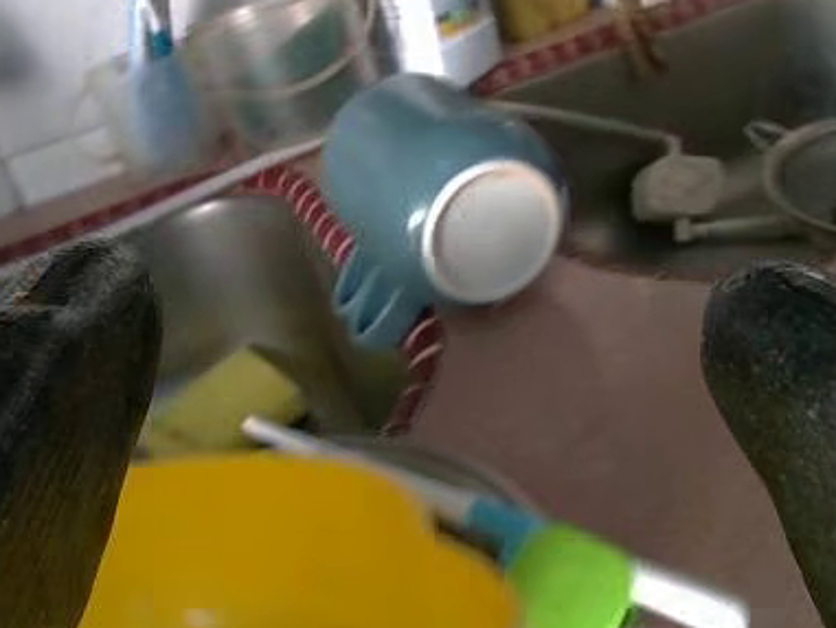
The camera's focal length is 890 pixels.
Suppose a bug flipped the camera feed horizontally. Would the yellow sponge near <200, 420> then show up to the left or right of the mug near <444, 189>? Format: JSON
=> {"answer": "right"}
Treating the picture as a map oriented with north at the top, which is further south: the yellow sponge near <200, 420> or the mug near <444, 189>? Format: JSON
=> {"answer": "the yellow sponge"}
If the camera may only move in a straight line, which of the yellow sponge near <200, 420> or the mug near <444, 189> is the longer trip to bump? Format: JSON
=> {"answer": "the yellow sponge"}
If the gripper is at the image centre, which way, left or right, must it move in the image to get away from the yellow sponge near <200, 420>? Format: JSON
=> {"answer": "right"}
